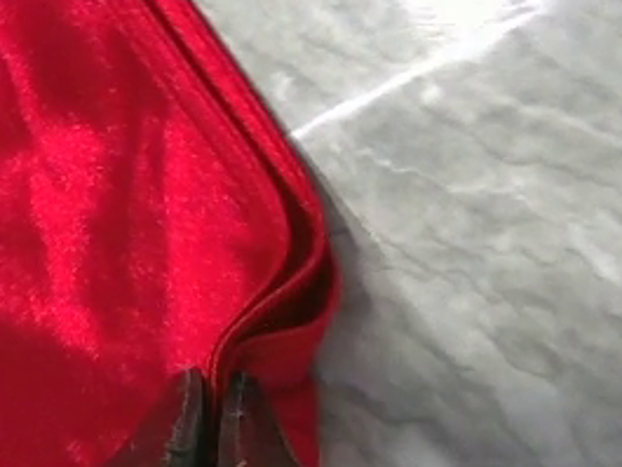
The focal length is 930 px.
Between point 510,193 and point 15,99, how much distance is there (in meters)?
0.104

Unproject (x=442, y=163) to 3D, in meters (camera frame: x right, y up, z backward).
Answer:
(0.019, 0.010, -0.140)

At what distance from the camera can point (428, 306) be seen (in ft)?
0.490

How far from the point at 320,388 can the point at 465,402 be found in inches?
1.12

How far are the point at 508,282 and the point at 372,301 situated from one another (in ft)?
0.081

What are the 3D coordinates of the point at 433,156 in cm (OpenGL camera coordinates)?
(1.8, 1.1, -14.1)

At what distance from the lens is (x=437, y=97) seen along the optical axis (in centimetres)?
13.7

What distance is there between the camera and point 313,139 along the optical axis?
15.1 centimetres

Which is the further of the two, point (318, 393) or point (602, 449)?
point (318, 393)

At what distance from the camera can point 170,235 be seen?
0.172 m

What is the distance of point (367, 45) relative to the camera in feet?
0.463

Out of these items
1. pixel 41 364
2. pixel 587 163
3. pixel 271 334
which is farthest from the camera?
pixel 41 364

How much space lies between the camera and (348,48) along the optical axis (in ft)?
0.468

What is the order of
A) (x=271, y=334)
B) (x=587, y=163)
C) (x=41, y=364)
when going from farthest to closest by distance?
(x=41, y=364) > (x=271, y=334) > (x=587, y=163)

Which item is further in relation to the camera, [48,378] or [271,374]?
[48,378]

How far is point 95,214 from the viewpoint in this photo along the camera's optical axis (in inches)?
7.17

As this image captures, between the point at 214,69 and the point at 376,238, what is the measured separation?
0.129 ft

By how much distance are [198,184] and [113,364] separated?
5.0 cm

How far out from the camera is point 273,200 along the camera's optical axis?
0.513 feet

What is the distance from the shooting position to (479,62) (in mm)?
132

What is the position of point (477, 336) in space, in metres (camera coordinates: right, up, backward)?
(0.026, -0.016, -0.146)
